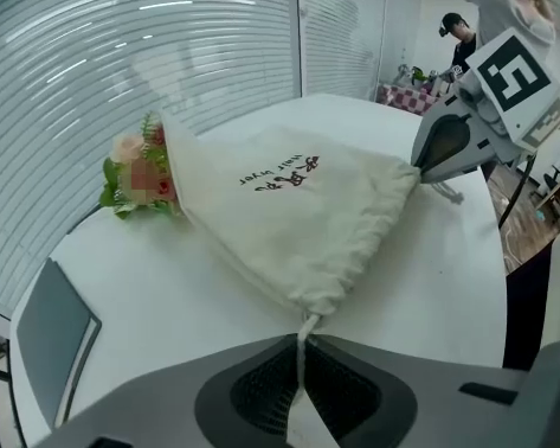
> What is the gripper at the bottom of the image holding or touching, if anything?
The drawstring of the cream bag
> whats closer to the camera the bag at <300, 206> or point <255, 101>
The bag at <300, 206>.
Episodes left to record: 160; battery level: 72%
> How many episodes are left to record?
160 episodes
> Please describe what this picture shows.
A cream drawstring bag with printed lettering is on a white table beside a bunch of flowers and a flat grey object, with grippers at its edges and window blinds behind.
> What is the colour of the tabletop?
White
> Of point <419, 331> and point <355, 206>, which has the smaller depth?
Point <419, 331>.
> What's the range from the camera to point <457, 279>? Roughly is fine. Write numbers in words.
Four inches.
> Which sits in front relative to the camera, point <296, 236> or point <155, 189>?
Point <296, 236>.
